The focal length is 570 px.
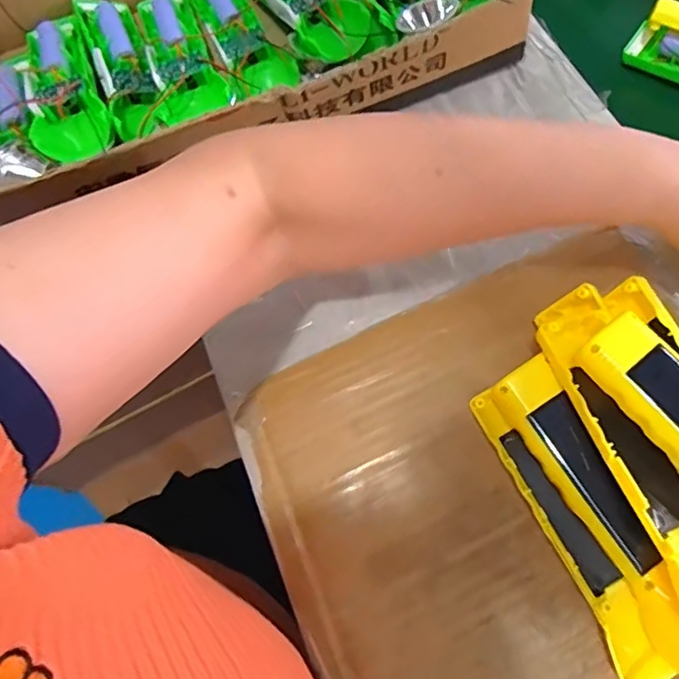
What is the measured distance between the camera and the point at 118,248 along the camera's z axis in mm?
230

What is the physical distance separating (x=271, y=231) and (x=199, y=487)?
355 millimetres

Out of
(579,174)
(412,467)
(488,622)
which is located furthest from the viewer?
(412,467)

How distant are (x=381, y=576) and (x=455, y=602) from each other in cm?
4.2

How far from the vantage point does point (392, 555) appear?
329 mm

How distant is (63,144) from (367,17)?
240 millimetres

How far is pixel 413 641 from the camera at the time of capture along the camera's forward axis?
0.31 metres

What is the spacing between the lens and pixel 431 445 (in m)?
0.34

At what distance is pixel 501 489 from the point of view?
0.33 m

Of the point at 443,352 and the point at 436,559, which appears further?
the point at 443,352

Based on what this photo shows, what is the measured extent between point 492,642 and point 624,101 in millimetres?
416

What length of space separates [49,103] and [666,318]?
0.43m

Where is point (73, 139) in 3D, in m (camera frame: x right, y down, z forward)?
(-0.192, -0.149, 0.436)

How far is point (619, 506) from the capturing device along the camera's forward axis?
28.7 centimetres

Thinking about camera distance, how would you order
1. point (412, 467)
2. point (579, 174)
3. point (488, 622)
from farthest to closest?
point (412, 467) > point (488, 622) > point (579, 174)

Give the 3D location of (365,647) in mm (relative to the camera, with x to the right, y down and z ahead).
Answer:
(17, 161, 319)

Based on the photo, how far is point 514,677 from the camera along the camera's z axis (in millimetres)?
298

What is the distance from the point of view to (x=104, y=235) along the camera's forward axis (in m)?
0.23

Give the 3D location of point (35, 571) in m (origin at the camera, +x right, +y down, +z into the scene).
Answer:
(-0.094, 0.072, 0.202)

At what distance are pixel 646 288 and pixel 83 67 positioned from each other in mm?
427

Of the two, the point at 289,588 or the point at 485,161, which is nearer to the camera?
the point at 485,161

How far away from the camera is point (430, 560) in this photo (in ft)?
1.06

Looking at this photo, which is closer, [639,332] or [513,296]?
[639,332]
